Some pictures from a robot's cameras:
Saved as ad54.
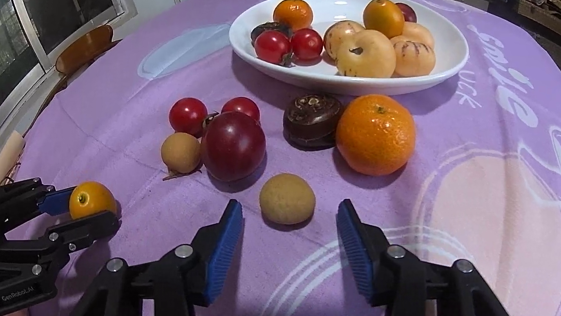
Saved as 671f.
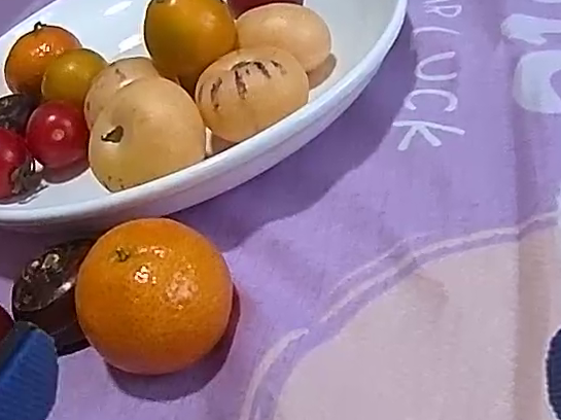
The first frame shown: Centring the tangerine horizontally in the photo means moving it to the left.
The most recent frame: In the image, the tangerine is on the left.
